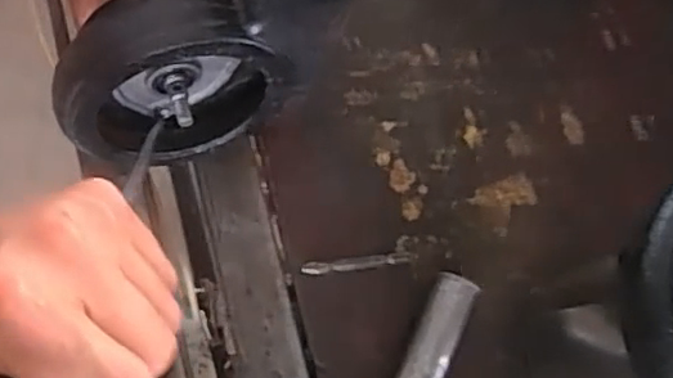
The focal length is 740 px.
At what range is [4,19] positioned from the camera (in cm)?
123.3

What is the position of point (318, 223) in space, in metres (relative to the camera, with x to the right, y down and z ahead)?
(-0.012, 0.020, 0.423)

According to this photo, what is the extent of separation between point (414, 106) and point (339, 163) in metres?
0.056

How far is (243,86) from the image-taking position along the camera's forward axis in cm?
40.8

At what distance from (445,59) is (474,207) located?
3.55 inches

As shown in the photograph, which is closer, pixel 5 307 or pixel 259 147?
pixel 5 307

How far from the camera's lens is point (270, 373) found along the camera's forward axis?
15.54 inches

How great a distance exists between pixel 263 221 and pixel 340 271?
51mm

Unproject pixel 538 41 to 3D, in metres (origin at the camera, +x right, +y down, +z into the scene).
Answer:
(0.113, -0.084, 0.476)

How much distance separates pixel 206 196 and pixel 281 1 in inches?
5.59

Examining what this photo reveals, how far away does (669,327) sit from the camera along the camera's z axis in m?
0.245

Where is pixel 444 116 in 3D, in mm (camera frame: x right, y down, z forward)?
(59, -40, 455)

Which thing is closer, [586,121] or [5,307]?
[5,307]

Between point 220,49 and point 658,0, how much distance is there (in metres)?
0.292

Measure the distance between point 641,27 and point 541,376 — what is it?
21.9 centimetres

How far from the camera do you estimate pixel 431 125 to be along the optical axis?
45.2 centimetres

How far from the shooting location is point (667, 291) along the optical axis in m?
0.249

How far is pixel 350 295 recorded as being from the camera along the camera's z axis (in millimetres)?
414

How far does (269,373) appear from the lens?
395 mm

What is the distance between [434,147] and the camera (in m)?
0.449
